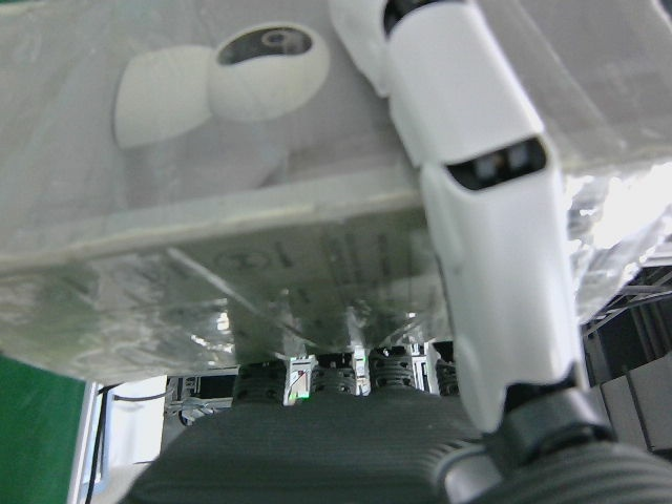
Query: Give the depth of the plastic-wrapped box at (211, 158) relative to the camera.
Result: 10.2cm, roughly.
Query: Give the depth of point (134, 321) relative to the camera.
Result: 13.1cm, roughly.
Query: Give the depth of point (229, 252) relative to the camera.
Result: 10.1cm, roughly.
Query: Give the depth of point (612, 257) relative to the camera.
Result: 11.8cm, roughly.
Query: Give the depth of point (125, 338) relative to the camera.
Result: 14.1cm, roughly.
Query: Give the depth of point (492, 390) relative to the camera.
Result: 8.0cm, roughly.
